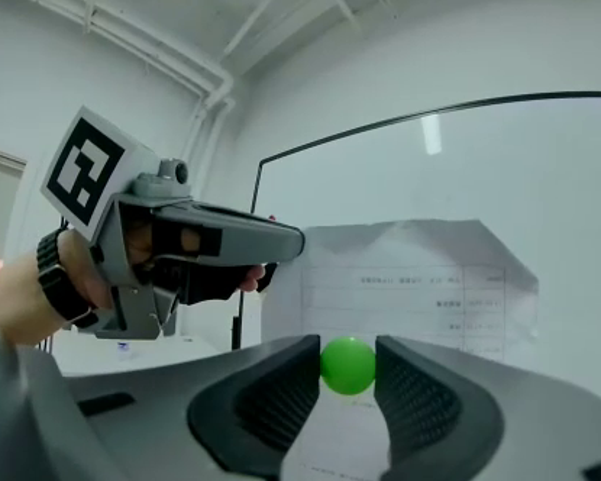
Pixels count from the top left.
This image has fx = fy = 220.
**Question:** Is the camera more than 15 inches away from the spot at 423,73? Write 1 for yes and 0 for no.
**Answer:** 1

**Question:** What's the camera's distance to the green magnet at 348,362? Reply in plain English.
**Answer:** The range from the camera to the green magnet at 348,362 is 104 millimetres.

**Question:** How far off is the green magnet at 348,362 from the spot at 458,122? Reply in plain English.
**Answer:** The distance separating the spot at 458,122 and the green magnet at 348,362 is roughly 533 millimetres.

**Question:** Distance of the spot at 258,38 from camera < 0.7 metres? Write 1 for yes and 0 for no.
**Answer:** 0

